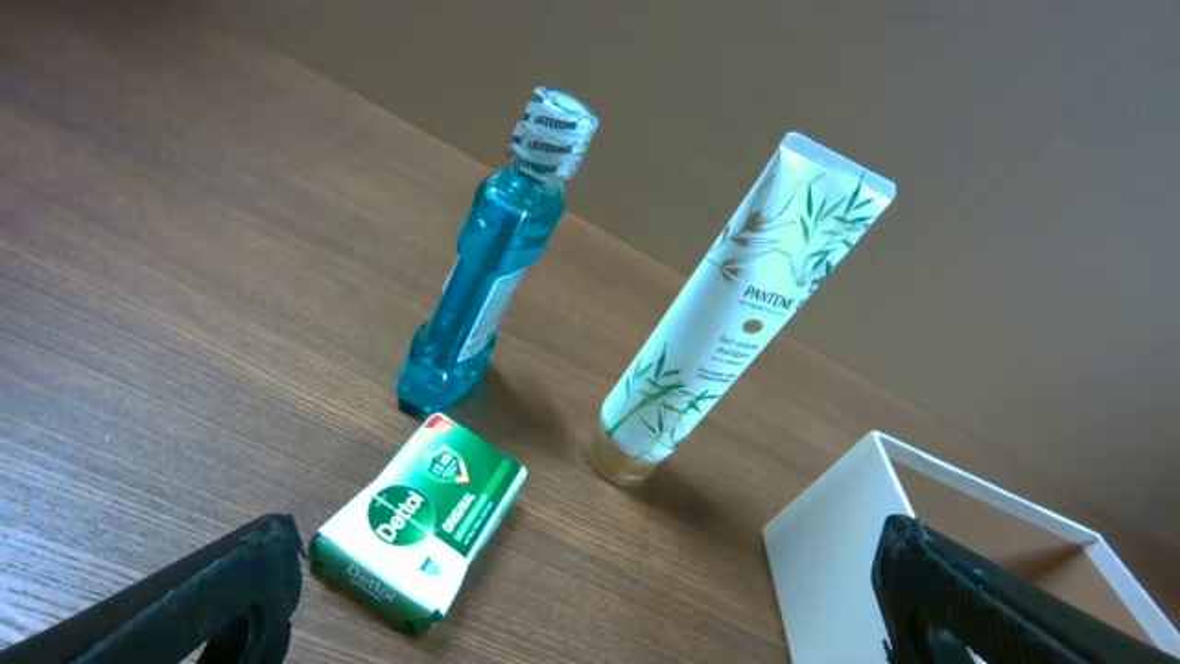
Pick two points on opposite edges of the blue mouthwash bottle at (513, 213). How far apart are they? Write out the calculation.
Actual size ~ 17.5 cm
Edges: (413, 413), (571, 98)
Size in pixels = sqrt((571 - 413)**2 + (413 - 98)**2) = 352 px
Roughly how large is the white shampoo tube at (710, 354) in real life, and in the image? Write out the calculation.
Actual size ~ 20.6 cm
Edges: (623, 482), (845, 158)
Size in pixels = sqrt((845 - 623)**2 + (482 - 158)**2) = 393 px
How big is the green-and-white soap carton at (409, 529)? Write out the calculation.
Actual size ~ 8.6 cm
Edges: (363, 600), (472, 433)
Size in pixels = sqrt((472 - 363)**2 + (600 - 433)**2) = 199 px
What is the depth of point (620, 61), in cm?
54.2
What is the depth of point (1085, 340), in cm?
60.1
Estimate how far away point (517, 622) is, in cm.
25.8
